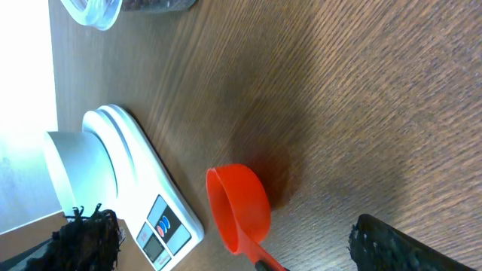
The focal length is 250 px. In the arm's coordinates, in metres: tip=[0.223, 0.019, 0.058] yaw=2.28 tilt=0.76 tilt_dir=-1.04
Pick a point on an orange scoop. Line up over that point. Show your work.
Orange scoop: at (236, 195)
Spot straight below the gripper: (319, 169)
Gap right in the image ≈ -0.036 m
Gap up in the image ≈ -0.018 m
Image right, in the arm's axes = (cos(yaw), sin(yaw)) = (cos(2.28), sin(2.28)) = (-0.651, 0.759)
Image up, in the arm's axes = (-sin(yaw), cos(yaw)) = (-0.759, -0.651)
Move = gap right * image right + gap up * image up = -0.036 * (-0.651, 0.759) + (-0.018) * (-0.759, -0.651) = (0.037, -0.016) m
New position = tip + move = (0.223, 0.019) + (0.037, -0.016) = (0.260, 0.003) m
Distance to move = sqrt(0.037^2 + (-0.016)^2) = 0.040 m
Lined up before moving (within 0.02 m)? 0.040 >= 0.02, so no
